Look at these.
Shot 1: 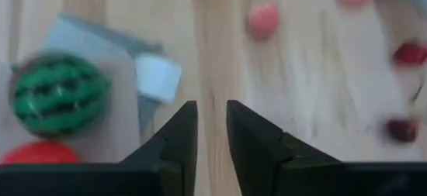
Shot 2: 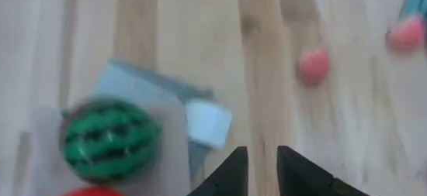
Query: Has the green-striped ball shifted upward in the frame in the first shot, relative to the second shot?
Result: Yes
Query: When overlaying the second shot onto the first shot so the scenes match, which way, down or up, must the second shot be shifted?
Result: Up
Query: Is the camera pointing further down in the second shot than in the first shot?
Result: No
